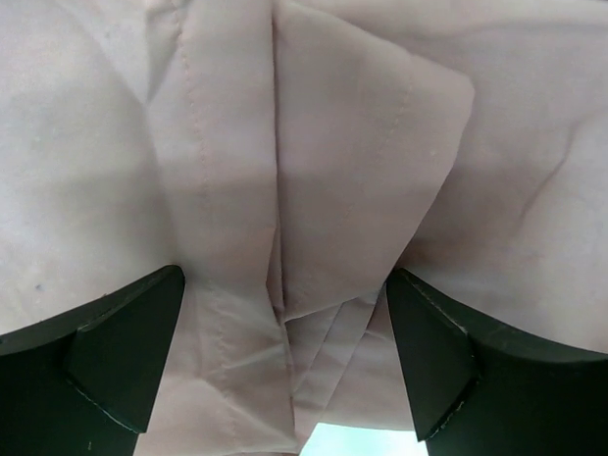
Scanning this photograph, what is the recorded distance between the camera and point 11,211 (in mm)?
132

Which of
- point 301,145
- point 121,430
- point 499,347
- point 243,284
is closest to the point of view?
point 499,347

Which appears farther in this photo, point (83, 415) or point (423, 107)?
point (423, 107)

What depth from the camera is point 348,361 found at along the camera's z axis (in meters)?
0.171

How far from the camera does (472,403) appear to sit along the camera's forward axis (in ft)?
0.255

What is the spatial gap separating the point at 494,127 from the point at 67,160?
135mm

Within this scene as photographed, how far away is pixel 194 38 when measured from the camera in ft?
0.343

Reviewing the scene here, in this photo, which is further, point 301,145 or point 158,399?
point 158,399

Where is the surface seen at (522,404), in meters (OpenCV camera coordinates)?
(0.034, 0.028, 0.060)

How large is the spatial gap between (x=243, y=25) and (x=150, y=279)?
8.2 centimetres

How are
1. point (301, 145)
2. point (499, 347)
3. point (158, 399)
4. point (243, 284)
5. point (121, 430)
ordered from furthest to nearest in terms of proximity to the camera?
point (158, 399), point (243, 284), point (301, 145), point (121, 430), point (499, 347)

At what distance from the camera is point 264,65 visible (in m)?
0.109

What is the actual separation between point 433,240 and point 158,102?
104mm

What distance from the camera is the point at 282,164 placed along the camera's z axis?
12.6cm

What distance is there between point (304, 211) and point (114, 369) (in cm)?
7.4

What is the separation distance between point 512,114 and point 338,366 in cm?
12.2

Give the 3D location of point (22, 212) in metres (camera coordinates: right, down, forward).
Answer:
(-0.099, -0.006, 0.132)

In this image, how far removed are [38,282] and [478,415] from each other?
6.02 inches

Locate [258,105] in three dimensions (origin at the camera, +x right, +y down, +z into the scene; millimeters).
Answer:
(-14, -37, 115)

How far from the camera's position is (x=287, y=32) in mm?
105

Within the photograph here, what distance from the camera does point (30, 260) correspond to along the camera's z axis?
0.140 meters

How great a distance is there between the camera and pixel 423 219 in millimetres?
138

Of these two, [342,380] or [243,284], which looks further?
[342,380]
